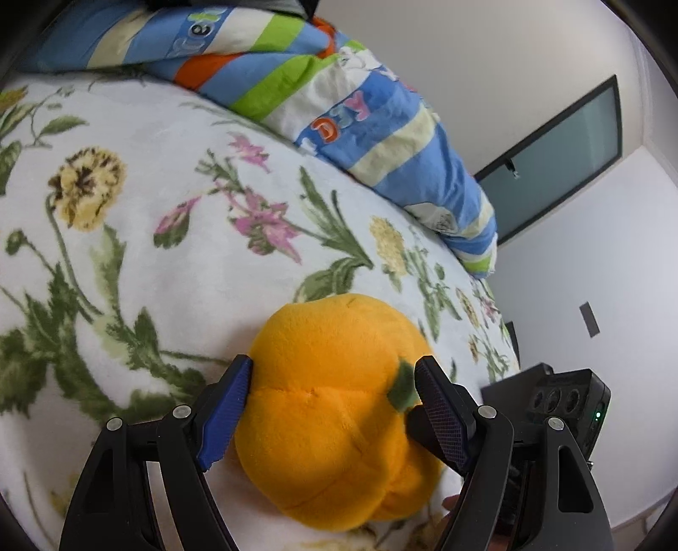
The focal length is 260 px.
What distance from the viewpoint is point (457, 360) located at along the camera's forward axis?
33.3cm

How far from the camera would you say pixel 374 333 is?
11.9cm

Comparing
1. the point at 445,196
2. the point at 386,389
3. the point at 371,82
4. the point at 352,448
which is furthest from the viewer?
the point at 445,196

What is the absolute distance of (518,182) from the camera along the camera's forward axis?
4.099 ft

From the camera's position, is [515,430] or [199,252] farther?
[199,252]

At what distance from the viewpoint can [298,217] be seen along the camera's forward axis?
0.824ft

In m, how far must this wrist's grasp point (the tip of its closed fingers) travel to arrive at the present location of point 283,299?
0.076

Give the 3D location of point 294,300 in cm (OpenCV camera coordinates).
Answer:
(-3.2, 0.9, 19.6)

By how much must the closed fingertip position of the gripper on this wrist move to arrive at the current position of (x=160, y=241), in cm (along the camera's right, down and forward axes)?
(-11.6, -6.6, 1.2)

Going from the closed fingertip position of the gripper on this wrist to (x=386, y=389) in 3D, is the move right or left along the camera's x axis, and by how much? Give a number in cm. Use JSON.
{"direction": "right", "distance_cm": 2.3}

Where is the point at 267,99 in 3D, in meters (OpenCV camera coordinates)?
(-0.090, -0.245, 0.264)

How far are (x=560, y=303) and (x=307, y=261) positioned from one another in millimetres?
2060

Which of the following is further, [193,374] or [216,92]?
[216,92]

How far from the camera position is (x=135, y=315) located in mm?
113

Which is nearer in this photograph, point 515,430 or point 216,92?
point 515,430

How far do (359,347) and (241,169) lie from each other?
0.701 feet

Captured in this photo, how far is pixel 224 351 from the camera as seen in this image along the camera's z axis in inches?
5.50

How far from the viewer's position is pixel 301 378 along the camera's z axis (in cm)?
10.1

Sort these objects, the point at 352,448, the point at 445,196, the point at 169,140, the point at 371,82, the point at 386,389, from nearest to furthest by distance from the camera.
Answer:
the point at 352,448, the point at 386,389, the point at 169,140, the point at 371,82, the point at 445,196

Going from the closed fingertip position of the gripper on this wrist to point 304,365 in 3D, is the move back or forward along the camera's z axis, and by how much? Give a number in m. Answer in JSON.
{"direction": "back", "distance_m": 0.027}

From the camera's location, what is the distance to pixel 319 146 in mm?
345

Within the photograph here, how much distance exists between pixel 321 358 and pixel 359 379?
0.019 metres

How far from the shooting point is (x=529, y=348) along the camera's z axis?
154.6cm

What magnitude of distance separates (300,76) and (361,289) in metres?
0.282

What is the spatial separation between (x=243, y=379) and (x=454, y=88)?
3.984ft

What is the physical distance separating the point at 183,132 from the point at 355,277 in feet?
0.788

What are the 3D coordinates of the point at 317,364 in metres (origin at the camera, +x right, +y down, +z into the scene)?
(-0.008, 0.031, 0.104)
